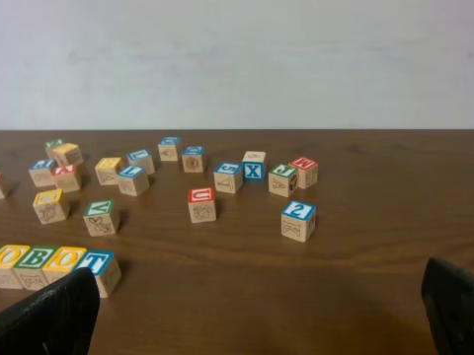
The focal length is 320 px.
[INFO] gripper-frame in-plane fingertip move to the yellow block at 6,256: left by 24.0 cm and down by 12.8 cm
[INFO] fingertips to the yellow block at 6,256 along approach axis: 17.4 cm
